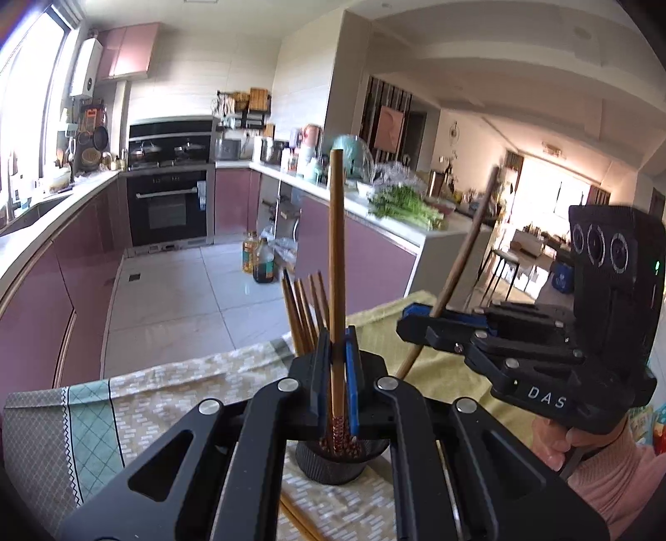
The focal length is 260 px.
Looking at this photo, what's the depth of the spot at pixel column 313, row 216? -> 136.1 cm
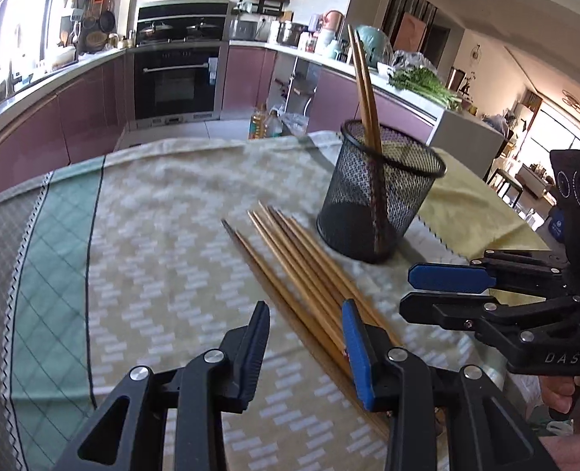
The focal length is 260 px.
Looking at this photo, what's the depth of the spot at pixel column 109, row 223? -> 19.4 cm
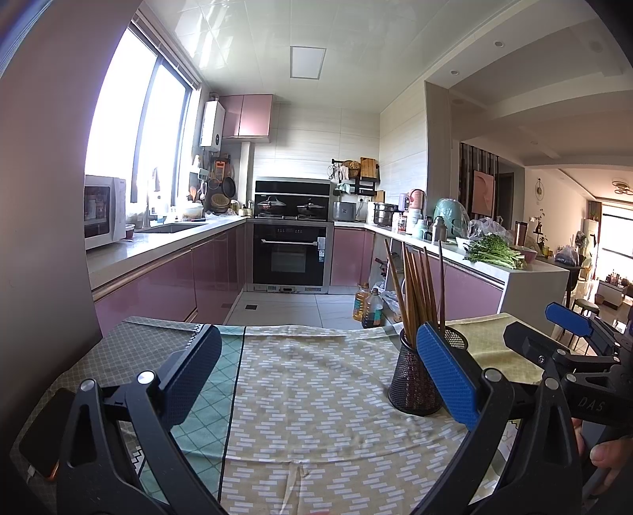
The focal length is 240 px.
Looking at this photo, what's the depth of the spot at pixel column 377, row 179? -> 295.9 cm
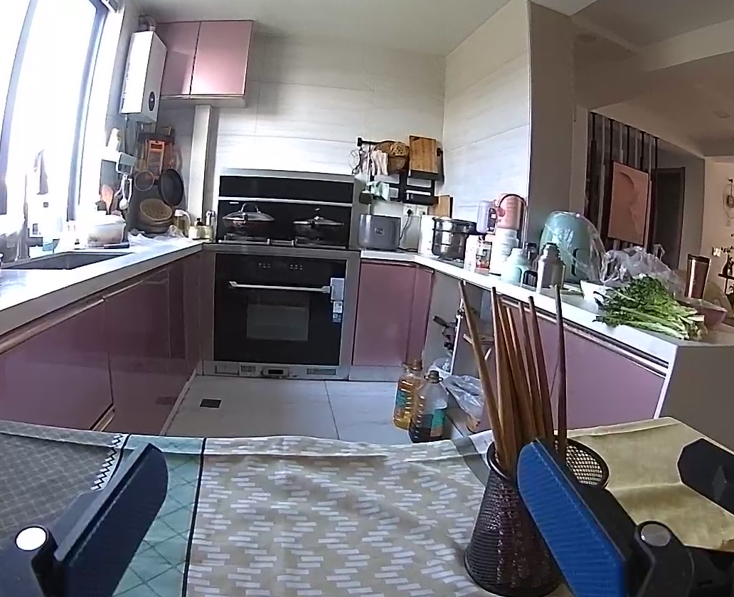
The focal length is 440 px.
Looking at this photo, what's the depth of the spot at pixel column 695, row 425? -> 77.6 cm
